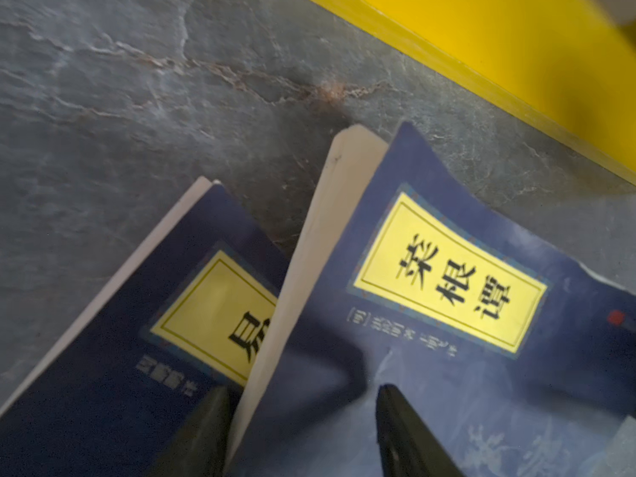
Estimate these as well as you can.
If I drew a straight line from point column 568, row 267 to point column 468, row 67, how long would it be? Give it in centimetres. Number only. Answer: 10.8
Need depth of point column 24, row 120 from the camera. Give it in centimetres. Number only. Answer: 7.7
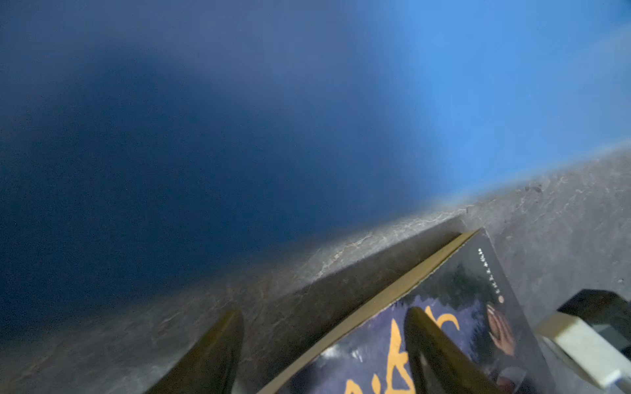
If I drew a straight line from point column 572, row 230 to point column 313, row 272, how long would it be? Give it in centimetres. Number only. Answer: 29.6
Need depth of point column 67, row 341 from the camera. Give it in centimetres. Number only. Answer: 11.1
